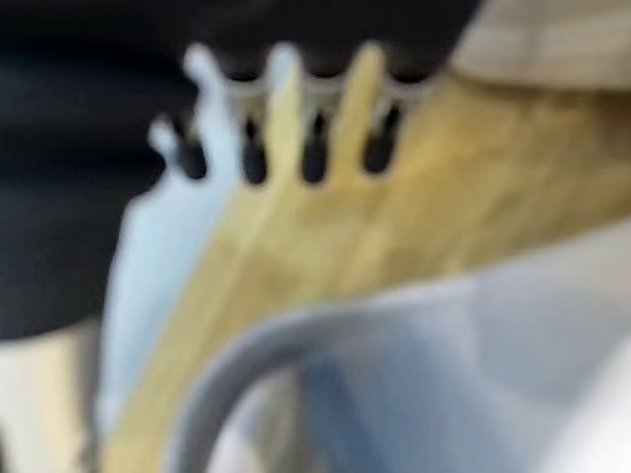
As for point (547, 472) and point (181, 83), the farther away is point (547, 472).
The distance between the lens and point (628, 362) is 165 mm.
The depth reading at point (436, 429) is 178 mm.
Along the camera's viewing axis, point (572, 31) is 155 mm out.
